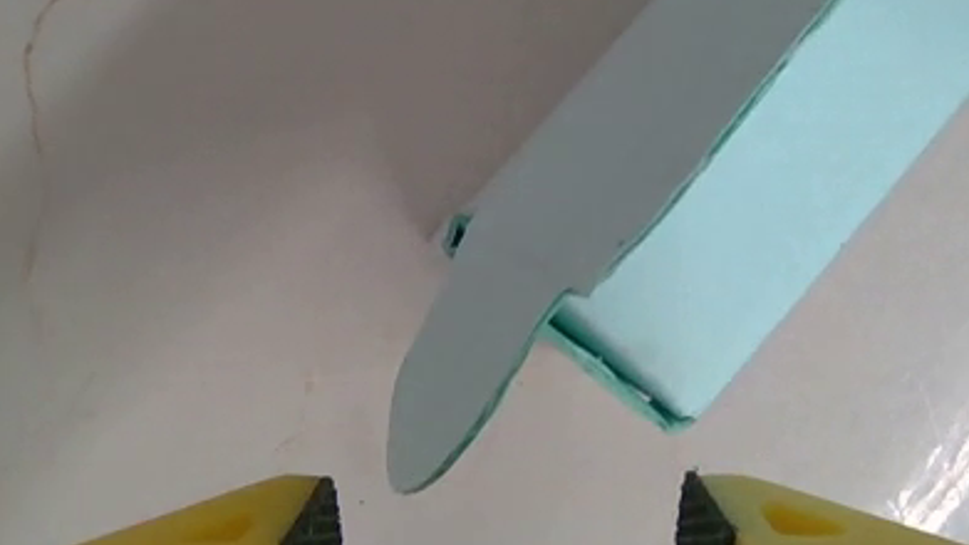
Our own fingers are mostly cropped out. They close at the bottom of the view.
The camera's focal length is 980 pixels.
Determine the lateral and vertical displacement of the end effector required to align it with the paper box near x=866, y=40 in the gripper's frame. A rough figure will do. Slide 48 mm right and 30 mm up.
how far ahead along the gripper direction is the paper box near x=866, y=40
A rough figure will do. About 57 mm, forward only.
